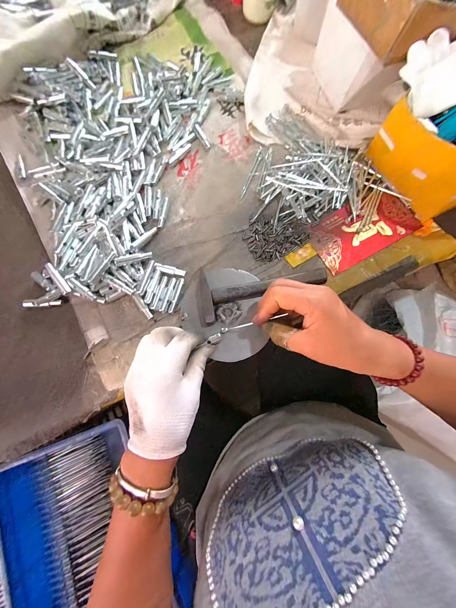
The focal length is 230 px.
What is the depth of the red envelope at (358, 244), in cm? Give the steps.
Endpoints: (317, 254), (405, 204)
Real size ~ 15.4 cm
Size in the image = sqrt((405 - 317)**2 + (254 - 204)**2) = 101 px
Distance = focal length * real size / size in the image = 230 * 15.4 / 101 = 35.1 cm
